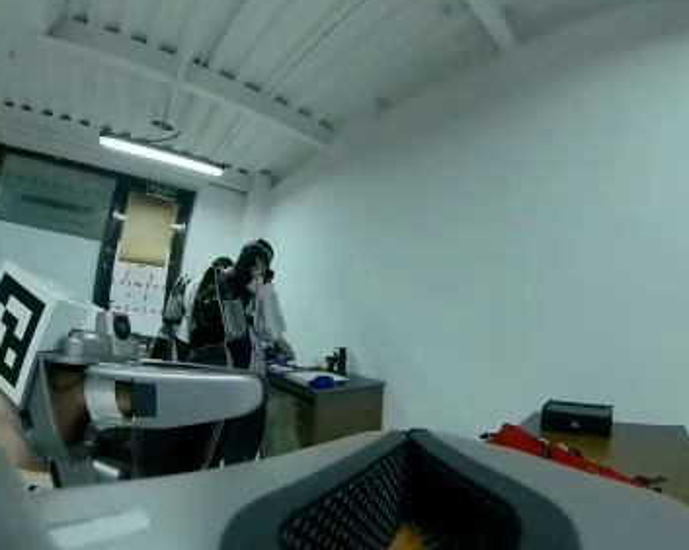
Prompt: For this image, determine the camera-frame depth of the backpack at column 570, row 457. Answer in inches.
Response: 14.7 in

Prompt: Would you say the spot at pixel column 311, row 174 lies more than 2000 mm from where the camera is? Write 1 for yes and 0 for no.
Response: 1

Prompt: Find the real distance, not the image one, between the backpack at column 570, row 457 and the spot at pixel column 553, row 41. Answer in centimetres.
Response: 193.7 cm

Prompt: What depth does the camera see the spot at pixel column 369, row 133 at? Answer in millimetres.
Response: 2263 mm

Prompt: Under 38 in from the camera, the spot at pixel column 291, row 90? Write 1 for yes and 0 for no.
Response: 0

